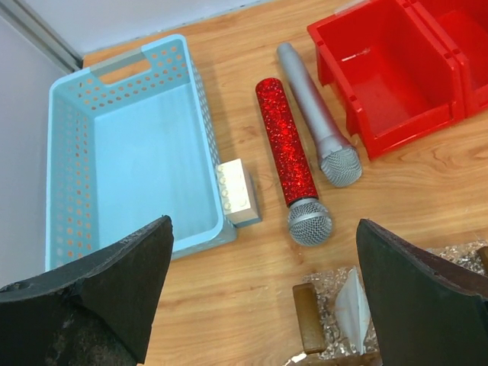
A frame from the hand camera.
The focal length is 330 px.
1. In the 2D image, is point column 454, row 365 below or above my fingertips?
In the 2D image, point column 454, row 365 is below the fingertips.
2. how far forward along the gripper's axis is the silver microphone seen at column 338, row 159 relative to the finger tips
Estimated 18.0 cm.
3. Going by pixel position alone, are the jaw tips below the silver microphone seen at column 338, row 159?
Yes.
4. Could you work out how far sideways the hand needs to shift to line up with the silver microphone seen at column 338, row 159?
8.2 cm right, approximately.
